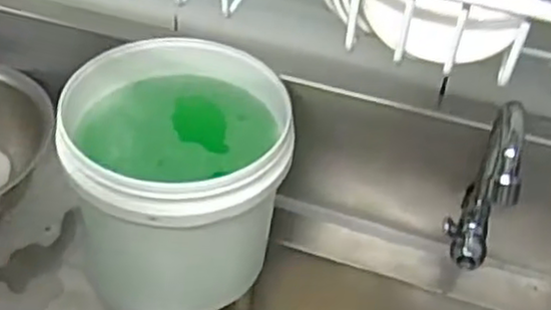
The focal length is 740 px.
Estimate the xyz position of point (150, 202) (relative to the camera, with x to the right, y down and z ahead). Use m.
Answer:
(-0.108, 0.041, 0.644)

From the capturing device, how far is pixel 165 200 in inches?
25.35

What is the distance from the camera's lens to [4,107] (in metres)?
0.916

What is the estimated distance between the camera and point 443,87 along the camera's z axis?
788 mm

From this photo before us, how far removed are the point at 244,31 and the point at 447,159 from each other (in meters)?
0.266

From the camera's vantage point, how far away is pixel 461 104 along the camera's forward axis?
0.784 meters

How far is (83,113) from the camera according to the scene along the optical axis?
29.66 inches

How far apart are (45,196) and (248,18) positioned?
316 mm

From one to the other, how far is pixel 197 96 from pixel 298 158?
0.201 meters

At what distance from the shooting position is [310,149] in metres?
0.918

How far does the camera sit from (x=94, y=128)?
0.738 meters

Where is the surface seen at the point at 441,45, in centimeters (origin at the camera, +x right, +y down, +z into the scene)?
(7.6, -5.0, 34.3)

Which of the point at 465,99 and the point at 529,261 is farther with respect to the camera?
the point at 529,261

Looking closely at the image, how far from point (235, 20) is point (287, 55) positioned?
7.1 cm

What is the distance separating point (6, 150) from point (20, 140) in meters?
0.024

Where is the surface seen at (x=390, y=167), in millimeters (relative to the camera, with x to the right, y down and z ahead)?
(134, 14, 877)

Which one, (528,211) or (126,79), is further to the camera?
(528,211)

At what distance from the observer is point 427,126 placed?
33.31 inches

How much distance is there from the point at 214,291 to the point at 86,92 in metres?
0.247

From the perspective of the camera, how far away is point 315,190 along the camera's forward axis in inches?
36.18

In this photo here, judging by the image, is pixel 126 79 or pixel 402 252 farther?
pixel 402 252
